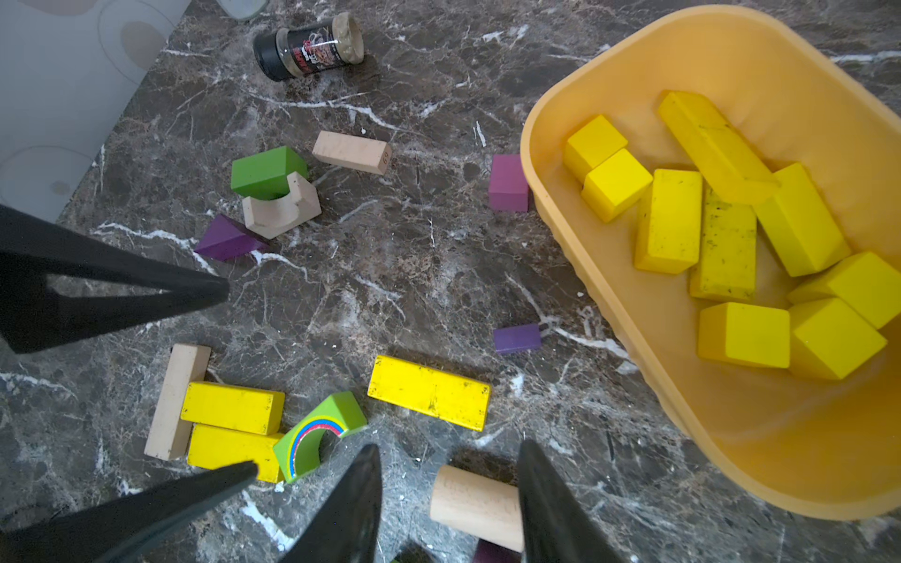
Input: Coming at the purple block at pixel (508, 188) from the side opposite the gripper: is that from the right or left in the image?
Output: right
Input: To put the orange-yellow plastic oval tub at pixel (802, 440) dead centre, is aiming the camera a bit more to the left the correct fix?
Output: no
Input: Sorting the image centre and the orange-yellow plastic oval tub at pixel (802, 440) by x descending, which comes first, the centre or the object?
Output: the object
